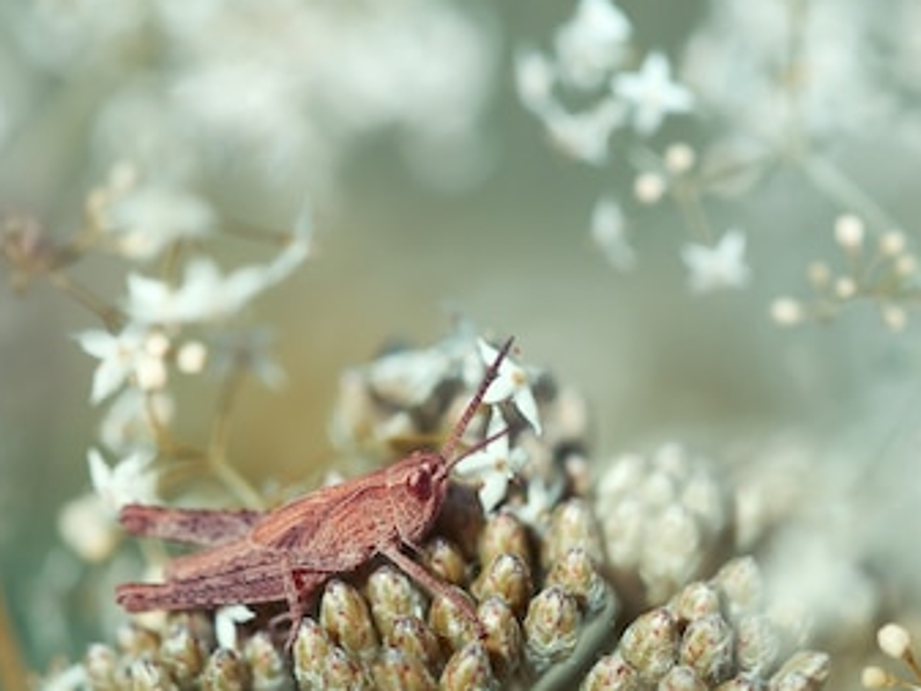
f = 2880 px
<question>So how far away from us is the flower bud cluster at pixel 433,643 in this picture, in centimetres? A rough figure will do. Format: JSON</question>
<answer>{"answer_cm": 11}</answer>
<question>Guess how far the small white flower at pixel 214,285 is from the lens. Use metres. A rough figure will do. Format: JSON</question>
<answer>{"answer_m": 0.13}</answer>
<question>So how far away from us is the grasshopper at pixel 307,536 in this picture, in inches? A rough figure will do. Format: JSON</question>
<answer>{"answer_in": 4}</answer>
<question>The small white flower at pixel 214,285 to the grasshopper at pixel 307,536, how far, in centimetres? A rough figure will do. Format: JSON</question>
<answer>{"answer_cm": 2}</answer>
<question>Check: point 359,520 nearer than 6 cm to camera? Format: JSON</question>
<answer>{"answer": false}</answer>
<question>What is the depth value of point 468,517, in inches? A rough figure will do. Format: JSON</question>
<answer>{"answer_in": 5}</answer>
